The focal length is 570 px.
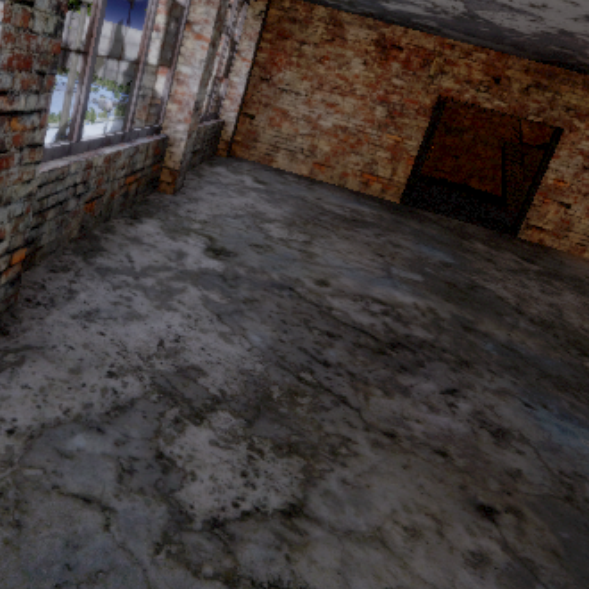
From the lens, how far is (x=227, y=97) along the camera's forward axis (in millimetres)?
10720

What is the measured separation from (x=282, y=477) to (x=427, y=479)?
802 millimetres

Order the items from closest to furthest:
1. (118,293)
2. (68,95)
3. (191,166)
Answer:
(118,293), (68,95), (191,166)

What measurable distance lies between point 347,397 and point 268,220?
3.99 metres

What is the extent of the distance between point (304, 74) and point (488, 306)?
6.72m

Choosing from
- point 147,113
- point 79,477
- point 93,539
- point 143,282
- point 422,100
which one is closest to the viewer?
point 93,539

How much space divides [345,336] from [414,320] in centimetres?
109

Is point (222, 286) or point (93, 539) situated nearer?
point (93, 539)

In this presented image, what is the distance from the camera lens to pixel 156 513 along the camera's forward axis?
217 centimetres

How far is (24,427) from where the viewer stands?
2318 millimetres

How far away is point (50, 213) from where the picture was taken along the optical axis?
12.3 feet

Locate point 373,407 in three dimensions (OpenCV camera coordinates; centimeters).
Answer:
(44, 65, 351)

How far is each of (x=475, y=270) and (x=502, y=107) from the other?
16.0 ft

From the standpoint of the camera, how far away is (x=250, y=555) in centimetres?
215

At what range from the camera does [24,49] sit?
2.36 m

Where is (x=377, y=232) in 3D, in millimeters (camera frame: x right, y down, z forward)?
(1142, -913, 8417)

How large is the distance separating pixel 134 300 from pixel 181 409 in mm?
1210

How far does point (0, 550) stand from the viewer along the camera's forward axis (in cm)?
179

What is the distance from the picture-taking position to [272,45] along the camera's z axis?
1095 cm

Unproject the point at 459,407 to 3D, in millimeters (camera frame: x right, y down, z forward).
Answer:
(1017, 703, 3892)

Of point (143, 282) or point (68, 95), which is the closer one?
point (143, 282)

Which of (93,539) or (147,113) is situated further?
(147,113)

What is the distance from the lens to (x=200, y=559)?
80.9 inches
